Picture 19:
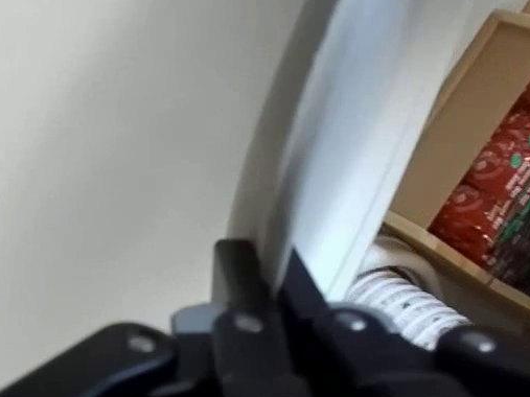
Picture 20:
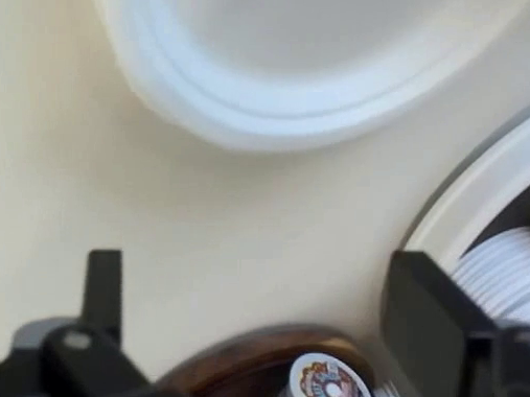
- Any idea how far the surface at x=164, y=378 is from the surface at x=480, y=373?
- 32.1 cm.
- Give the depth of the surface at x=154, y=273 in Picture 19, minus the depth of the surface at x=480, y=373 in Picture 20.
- 31.3 cm.
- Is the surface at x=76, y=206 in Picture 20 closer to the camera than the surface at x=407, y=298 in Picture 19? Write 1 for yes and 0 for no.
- 1
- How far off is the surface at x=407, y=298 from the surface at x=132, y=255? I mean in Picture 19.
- 19.2 cm.
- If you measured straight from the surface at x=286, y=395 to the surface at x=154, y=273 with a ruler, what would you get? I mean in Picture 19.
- 35.1 cm.
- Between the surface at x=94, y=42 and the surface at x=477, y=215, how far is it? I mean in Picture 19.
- 29.0 cm.
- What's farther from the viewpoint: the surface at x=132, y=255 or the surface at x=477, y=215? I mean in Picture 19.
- The surface at x=477, y=215.
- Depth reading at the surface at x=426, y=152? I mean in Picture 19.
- 54.9 cm.
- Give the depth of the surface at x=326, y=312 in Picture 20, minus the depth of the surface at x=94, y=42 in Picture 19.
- 11.8 cm.
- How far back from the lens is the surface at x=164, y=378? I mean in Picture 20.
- 43.2 cm.
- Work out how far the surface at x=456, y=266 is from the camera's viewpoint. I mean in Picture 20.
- 46.2 cm.
